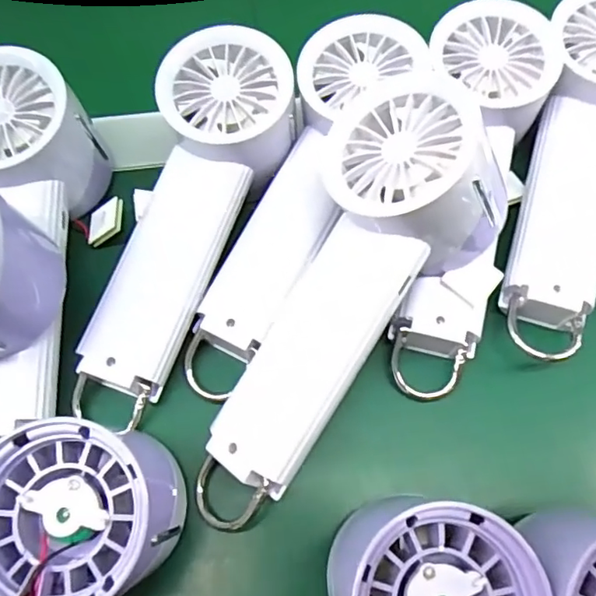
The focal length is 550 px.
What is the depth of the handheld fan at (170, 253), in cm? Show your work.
Endpoints: (247, 28), (128, 431)
Physical span: about 19.5 cm
Span in the image = sqrt((247 - 128)^2 + (431 - 28)^2) = 420 px
Depth = focal length * physical span / span in the image = 550 * 19.5 / 420 = 25.5 cm
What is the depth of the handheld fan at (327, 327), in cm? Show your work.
Endpoints: (487, 138), (196, 490)
Physical span: about 19.3 cm
Span in the image = sqrt((487 - 196)^2 + (490 - 138)^2) = 457 px
Depth = focal length * physical span / span in the image = 550 * 19.3 / 457 = 23.2 cm
